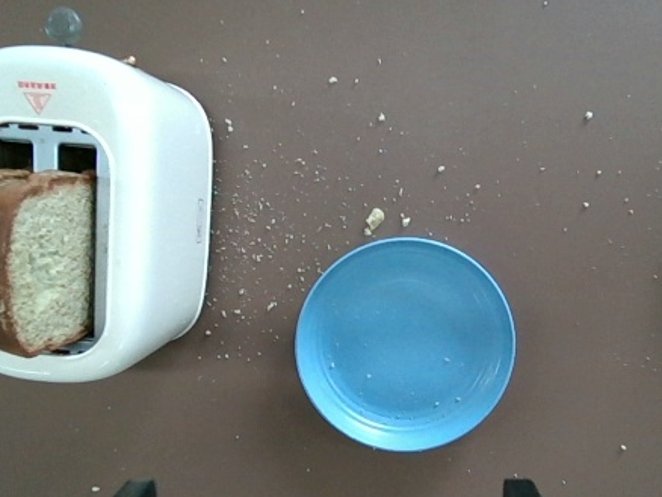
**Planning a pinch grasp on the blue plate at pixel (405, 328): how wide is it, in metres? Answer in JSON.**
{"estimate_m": 0.196}

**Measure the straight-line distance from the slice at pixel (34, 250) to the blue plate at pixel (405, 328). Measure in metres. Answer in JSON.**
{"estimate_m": 0.316}

